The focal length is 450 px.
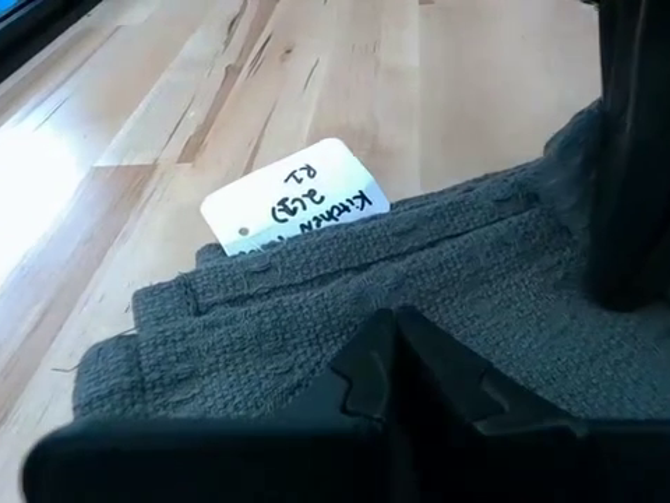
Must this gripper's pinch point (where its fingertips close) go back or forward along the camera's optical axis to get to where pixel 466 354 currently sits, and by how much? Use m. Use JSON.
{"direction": "back", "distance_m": 0.030}

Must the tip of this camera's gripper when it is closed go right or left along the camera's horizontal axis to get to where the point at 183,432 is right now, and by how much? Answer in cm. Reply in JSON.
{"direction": "left", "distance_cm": 2.7}

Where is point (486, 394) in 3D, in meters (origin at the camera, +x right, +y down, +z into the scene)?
(0.022, 0.021, 0.064)

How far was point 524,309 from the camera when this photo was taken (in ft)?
0.395

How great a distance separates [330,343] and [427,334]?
1.43 inches

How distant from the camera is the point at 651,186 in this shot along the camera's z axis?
3.83 inches

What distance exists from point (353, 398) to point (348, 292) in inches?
2.45

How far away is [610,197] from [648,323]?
3.7cm

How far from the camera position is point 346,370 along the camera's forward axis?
7.2cm

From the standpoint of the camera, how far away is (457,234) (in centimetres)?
13.8

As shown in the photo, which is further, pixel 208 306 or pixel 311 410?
pixel 208 306

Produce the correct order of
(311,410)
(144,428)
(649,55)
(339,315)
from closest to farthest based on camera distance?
(144,428) < (311,410) < (649,55) < (339,315)

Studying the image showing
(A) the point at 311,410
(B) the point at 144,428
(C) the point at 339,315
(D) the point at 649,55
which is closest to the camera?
(B) the point at 144,428

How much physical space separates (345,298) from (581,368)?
62 millimetres

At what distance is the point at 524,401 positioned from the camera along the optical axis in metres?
0.062

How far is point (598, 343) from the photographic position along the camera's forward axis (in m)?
0.112

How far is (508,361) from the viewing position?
0.366 feet

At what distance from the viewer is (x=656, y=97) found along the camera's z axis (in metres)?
0.089

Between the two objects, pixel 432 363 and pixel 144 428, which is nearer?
pixel 144 428

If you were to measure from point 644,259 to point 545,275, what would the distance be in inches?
1.01

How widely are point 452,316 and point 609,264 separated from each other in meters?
0.041

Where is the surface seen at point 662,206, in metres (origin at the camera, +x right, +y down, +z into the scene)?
(0.075, -0.010, 0.099)

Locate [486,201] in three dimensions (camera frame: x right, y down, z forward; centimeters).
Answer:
(4.9, -1.6, 14.4)

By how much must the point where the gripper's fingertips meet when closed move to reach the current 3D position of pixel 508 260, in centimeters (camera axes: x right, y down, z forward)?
(3.5, -1.8, 2.1)

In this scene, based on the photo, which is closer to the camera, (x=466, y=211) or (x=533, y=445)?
(x=533, y=445)

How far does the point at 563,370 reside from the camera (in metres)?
0.108

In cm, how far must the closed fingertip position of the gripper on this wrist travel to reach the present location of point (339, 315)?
1.9
